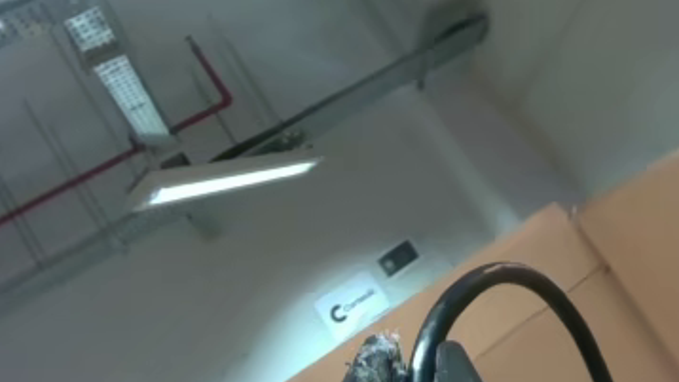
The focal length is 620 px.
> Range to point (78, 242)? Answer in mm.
4085 millimeters
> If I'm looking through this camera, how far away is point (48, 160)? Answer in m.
4.064 meters
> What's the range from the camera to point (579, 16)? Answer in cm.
343.7 centimeters
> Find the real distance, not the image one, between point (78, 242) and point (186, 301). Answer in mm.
753 millimeters
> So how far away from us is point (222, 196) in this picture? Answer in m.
4.321 meters
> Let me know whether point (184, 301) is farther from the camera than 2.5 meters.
Yes
